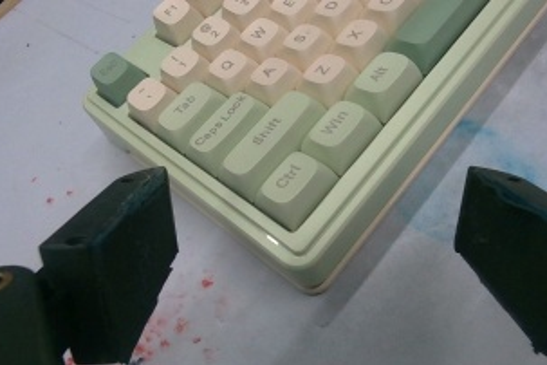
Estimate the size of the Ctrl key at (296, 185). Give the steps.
Real size ≈ 2.2 cm
Opposite edges: (271, 218), (316, 162)
Apparent size = √((316 − 271)² + (218 − 162)²) = 72 px
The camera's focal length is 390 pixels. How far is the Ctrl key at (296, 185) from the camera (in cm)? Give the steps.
Distance from the camera = focal length × real size / apparent size = 390 × 2.2 / 72 = 11.9 cm
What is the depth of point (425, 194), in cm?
13.6
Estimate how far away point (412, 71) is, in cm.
12.9
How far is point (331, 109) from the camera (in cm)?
13.0
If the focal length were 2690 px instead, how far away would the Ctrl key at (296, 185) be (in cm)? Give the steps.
Distance from the camera = focal length × real size / apparent size = 2690 × 2.2 / 72 = 82.2 cm
